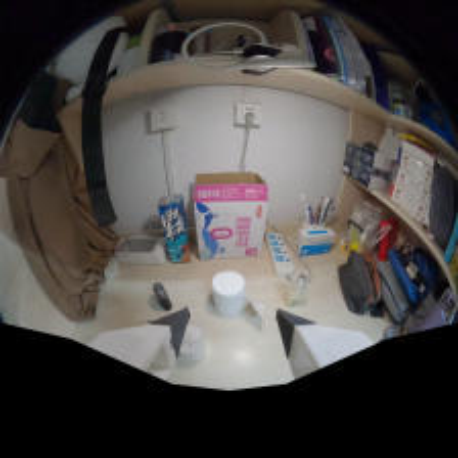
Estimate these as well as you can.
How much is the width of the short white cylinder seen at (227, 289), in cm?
Just about 7.3 centimetres.
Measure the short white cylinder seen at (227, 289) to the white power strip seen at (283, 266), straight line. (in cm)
About 24.1 centimetres.
